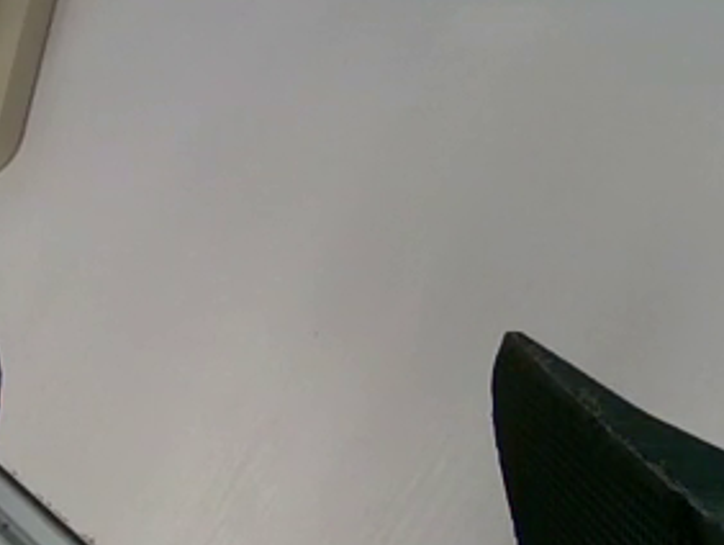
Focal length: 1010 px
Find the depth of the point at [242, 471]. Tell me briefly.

Somewhere near 398 millimeters.

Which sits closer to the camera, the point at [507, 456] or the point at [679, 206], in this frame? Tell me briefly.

I'd say the point at [507, 456].

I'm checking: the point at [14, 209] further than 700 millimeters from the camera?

no

